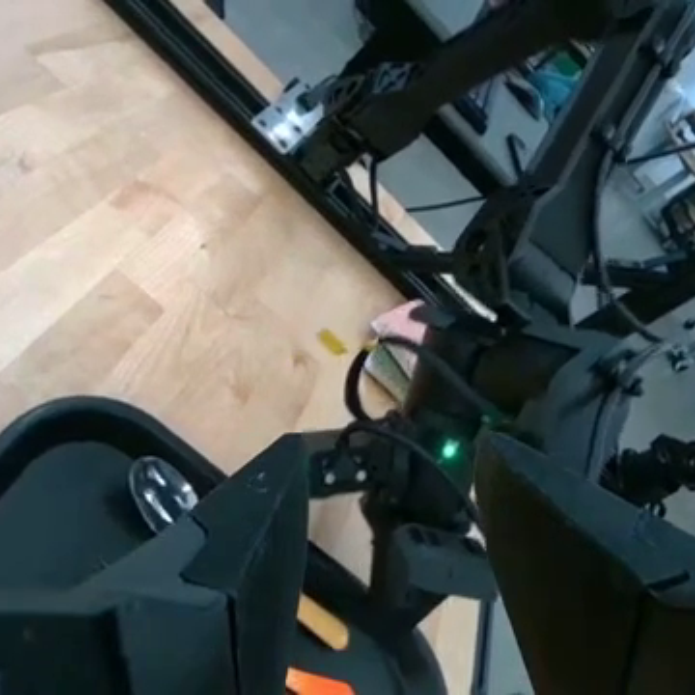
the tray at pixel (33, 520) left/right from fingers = 17.7 centimetres left
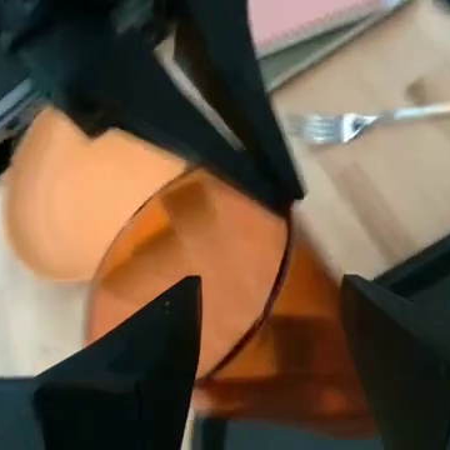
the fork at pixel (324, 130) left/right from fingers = 6.7 centimetres right
